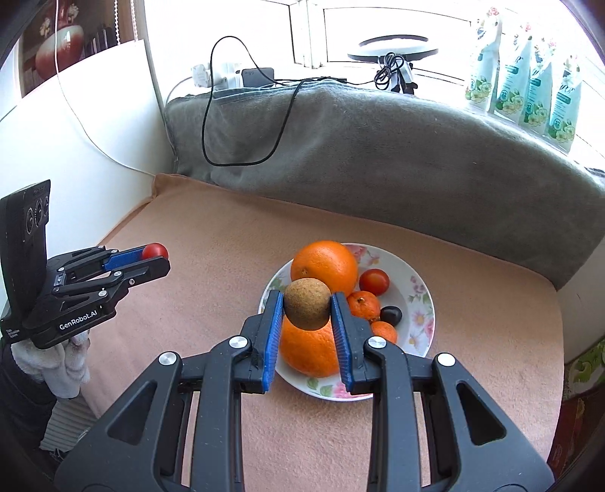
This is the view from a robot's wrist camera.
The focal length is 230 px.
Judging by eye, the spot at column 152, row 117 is 39.1 cm from the camera.
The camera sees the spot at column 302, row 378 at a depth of 17.8 cm.
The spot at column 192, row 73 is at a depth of 34.9 cm.
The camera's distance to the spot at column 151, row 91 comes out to 35.6 cm.
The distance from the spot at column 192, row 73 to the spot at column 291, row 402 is 56.5 cm.
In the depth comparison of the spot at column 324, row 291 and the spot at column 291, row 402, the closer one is the spot at column 324, row 291.
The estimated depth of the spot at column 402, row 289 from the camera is 23.7 cm.
